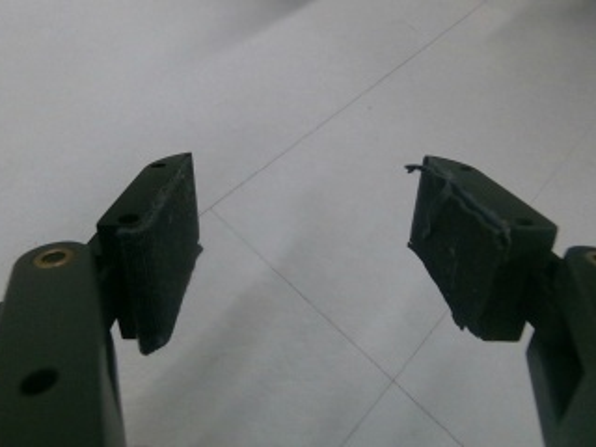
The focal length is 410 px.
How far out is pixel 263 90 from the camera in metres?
0.200

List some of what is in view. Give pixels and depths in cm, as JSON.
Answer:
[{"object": "mat", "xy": [25, 92], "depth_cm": 18.5}]

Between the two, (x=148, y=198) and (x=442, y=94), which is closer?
(x=148, y=198)

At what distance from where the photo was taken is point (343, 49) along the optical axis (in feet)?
0.726

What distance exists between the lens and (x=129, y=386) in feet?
0.412

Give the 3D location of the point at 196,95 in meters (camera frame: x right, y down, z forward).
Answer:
(-0.049, -0.062, 0.194)

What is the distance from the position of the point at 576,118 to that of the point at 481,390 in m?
0.153

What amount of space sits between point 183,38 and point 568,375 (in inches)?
8.66

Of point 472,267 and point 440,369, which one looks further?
point 440,369

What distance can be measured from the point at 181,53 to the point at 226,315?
0.471 ft

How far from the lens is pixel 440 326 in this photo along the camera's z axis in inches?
5.77

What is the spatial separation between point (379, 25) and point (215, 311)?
0.189 meters

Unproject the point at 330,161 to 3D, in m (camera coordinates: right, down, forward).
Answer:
(0.014, -0.028, 0.181)

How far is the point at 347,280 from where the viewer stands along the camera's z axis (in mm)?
152

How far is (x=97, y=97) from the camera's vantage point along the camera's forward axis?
188 millimetres

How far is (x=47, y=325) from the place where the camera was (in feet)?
0.194

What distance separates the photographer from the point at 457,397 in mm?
135

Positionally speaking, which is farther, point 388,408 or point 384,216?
point 384,216
